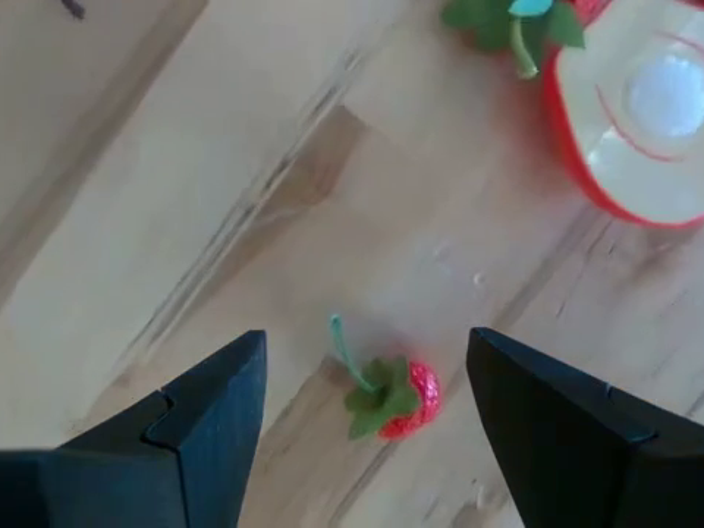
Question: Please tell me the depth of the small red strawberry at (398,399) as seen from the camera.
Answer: approximately 0.137 metres

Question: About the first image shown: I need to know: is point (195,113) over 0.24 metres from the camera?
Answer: no

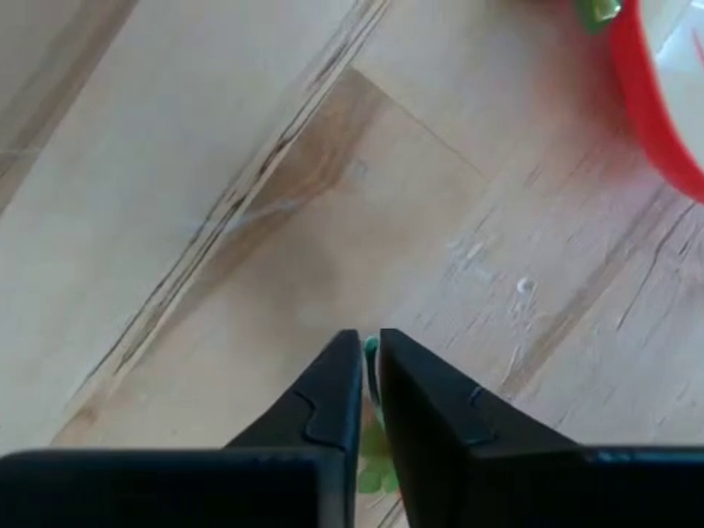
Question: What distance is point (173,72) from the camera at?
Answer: approximately 0.100 metres

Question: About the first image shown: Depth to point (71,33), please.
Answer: approximately 0.121 metres

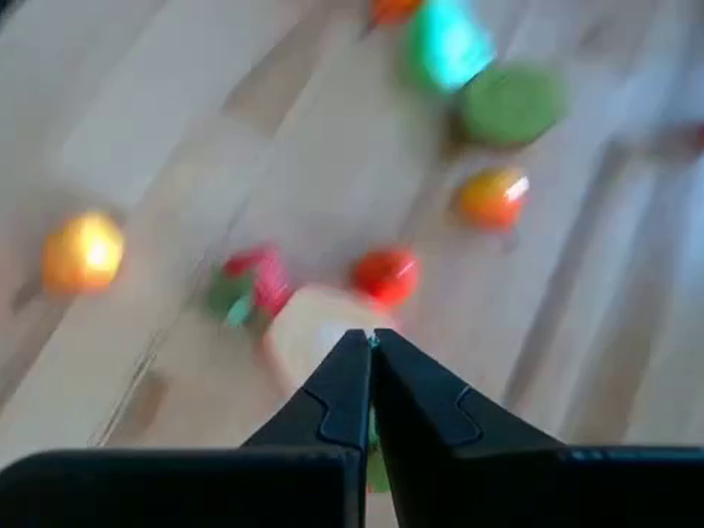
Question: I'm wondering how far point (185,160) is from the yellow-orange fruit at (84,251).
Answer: approximately 0.066 metres

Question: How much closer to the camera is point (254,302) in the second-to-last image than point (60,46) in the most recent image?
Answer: 0.099 metres

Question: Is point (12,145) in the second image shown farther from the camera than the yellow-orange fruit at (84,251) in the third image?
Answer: no

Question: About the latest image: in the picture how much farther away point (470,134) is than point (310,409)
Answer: approximately 0.211 metres

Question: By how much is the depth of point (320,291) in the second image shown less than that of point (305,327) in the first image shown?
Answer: 0.031 metres

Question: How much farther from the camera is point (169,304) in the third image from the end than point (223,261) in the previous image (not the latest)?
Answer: 0.028 metres

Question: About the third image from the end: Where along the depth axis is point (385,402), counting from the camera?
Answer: approximately 0.138 metres

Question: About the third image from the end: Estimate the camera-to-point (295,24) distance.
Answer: approximately 0.129 metres

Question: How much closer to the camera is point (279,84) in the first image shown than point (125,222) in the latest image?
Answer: 0.082 metres

